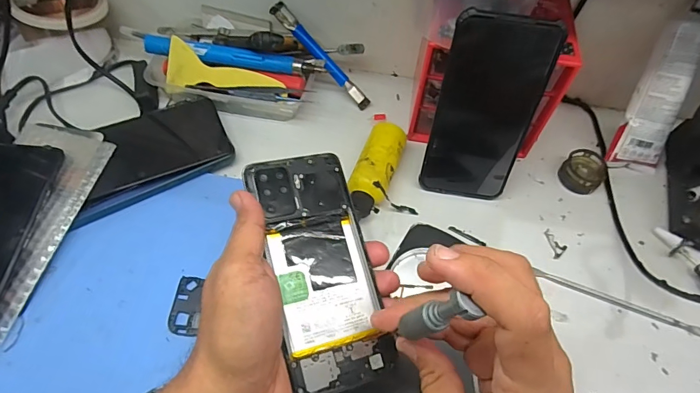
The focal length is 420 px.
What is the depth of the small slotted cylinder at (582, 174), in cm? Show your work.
Opposite edges: (557, 172), (606, 172)
Actual span ≈ 4.8 cm
Span in the image = 606 - 557 = 49 px
Distance from the camera = focal length * actual span / span in the image = 420 * 4.8 / 49 = 41.1 cm
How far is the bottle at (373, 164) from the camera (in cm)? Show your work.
Opposite edges: (394, 123), (359, 219)
Actual span ≈ 9.6 cm
Span in the image = sqrt((394 - 359)^2 + (219 - 123)^2) = 102 px
Distance from the camera = focal length * actual span / span in the image = 420 * 9.6 / 102 = 39.5 cm
